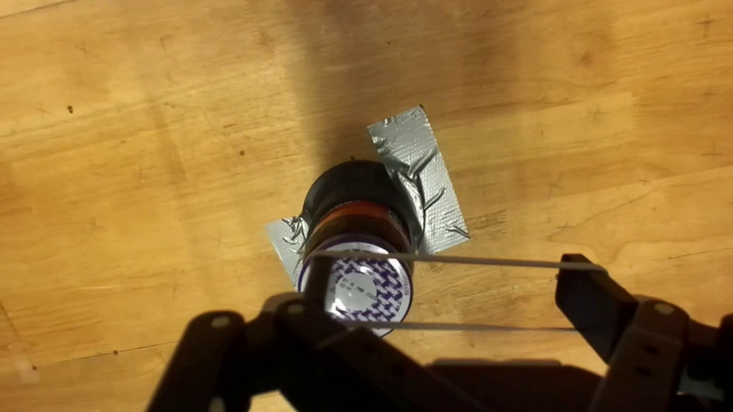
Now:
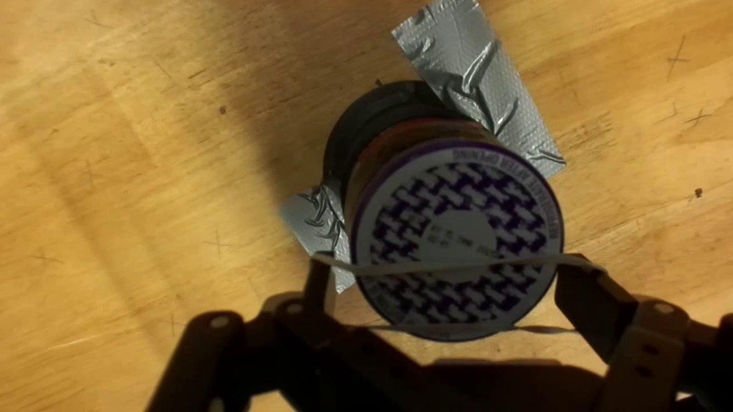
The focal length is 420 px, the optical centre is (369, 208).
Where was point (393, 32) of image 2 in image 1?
[368, 127]
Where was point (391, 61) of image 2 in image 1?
[364, 145]
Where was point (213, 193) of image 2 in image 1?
[223, 206]
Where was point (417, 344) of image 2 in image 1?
hidden
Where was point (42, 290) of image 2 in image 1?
[87, 246]
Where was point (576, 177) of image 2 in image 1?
[475, 248]
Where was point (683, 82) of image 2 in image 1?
[557, 201]
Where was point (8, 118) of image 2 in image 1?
[92, 127]
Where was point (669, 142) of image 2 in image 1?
[542, 238]
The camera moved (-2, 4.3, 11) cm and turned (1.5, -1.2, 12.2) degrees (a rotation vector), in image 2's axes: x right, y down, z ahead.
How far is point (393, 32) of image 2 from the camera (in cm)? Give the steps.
In image 1: (368, 127)
Lens distortion: small
With the camera's turn undone = (368, 127) rotated by (-1.5, 1.2, -12.2) degrees = (361, 139)
Parallax in y = 139 - 32 = 107 px
Pixels from centre = 139 - 208 = -69 px
Depth = (focal length * move down - pixels from centre * move ahead) / parallax = (420 * 4.3 - (-69) * 11) / 107 = (1806 - (-759)) / 107 = 2565 / 107 = 24.0 cm
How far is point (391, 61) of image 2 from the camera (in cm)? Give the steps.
In image 1: (364, 145)
Lens distortion: small
With the camera's turn undone = (364, 145) rotated by (-1.5, 1.2, -12.2) degrees = (361, 158)
Parallax in y = 158 - 61 = 97 px
Pixels from centre = 158 - 208 = -50 px
Depth = (focal length * move down - pixels from centre * move ahead) / parallax = (420 * 4.3 - (-50) * 11) / 97 = (1806 - (-550)) / 97 = 2356 / 97 = 24.3 cm
